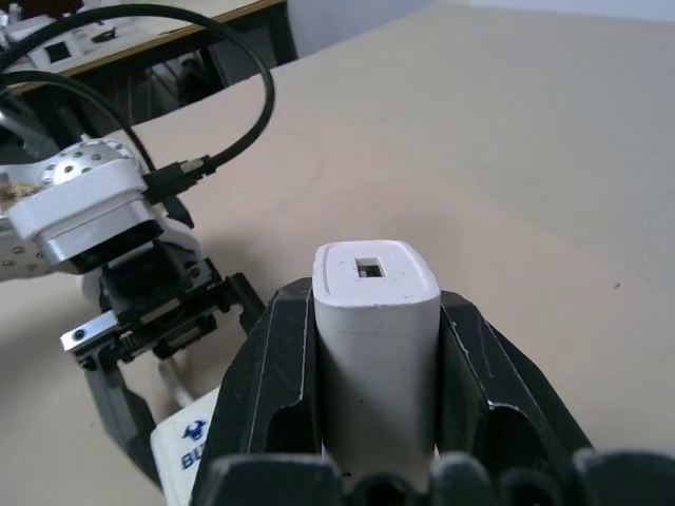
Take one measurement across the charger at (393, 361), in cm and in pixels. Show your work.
Actual size ≈ 1.9 cm
Endpoints: (324, 361), (436, 361)
Size in pixels = 436 - 324 = 112 px
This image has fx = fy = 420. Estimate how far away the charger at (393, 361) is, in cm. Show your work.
Distance from the camera = focal length * actual size / size in pixels = 420 * 1.9 / 112 = 7.1 cm
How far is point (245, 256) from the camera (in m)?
0.316
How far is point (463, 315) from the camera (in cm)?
7.5
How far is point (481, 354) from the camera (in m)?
0.065
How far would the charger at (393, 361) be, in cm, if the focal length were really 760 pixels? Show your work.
Distance from the camera = focal length * actual size / size in pixels = 760 * 1.9 / 112 = 12.9 cm
